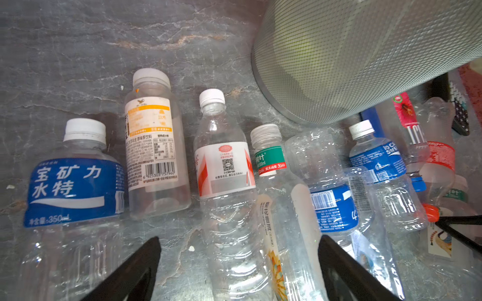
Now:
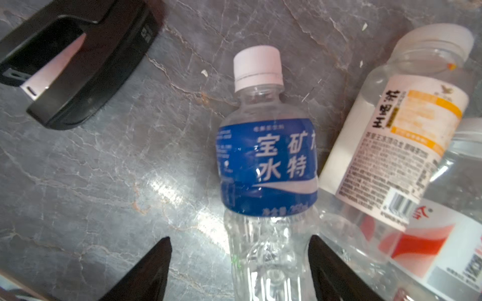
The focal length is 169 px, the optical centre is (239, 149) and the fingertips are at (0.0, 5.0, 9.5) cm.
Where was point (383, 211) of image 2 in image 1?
[144, 179]
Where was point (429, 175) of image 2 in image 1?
[163, 143]
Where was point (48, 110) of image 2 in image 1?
out of view
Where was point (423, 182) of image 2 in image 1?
[160, 149]
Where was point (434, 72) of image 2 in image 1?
[133, 96]
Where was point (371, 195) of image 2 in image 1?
[135, 176]
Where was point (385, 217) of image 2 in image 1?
[147, 182]
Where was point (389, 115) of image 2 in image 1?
[127, 129]
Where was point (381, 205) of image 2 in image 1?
[141, 178]
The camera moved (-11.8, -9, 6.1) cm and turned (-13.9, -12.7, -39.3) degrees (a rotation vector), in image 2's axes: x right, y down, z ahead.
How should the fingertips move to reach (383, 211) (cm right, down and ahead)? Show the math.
In image 1: (144, 179)
Lens distortion: small
With the camera's turn undone = (144, 179) rotated by (13.9, 12.7, 39.3) degrees = (200, 89)
Parallax in x = 200 - 383 = -183 px
Pixels from centre = 200 - 239 = -39 px
Depth = (focal length * move right - pixels from centre * move ahead) / parallax = (169 * (-11.8) - (-39) * 6.1) / (-183) = (-1994.2 - (-237.9)) / (-183) = -1756.3 / (-183) = 9.6 cm
Right of the camera ~ 8.2 cm
Down from the camera ~ 3.3 cm
Offset = (right, down, depth) - fingertips = (8.2, 3.3, 9.6) - (0.0, 5.0, 9.5) = (8.2, -1.7, 0.1) cm
Between the fingers? no
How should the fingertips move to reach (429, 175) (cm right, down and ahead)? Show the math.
In image 1: (163, 143)
Lens distortion: small
With the camera's turn undone = (163, 143) rotated by (13.9, 12.7, 39.3) degrees = (233, 70)
Parallax in x = 233 - 429 = -196 px
Pixels from centre = 233 - 239 = -6 px
Depth = (focal length * move right - pixels from centre * move ahead) / parallax = (169 * (-11.8) - (-6) * 6.1) / (-196) = (-1994.2 - (-36.6)) / (-196) = -1957.6 / (-196) = 10.0 cm
Right of the camera ~ 11.4 cm
Down from the camera ~ 1.4 cm
Offset = (right, down, depth) - fingertips = (11.4, 1.4, 10.0) - (0.0, 5.0, 9.5) = (11.4, -3.6, 0.5) cm
Between the fingers? no
